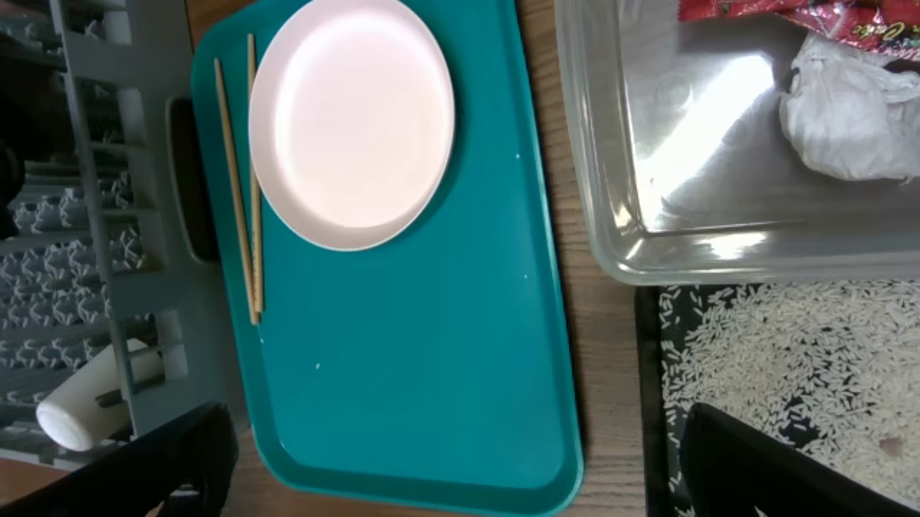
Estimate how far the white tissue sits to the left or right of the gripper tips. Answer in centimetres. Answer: right 17.5
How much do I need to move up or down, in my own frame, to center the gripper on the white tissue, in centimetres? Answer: up 4.8
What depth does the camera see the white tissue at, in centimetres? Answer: 20.5
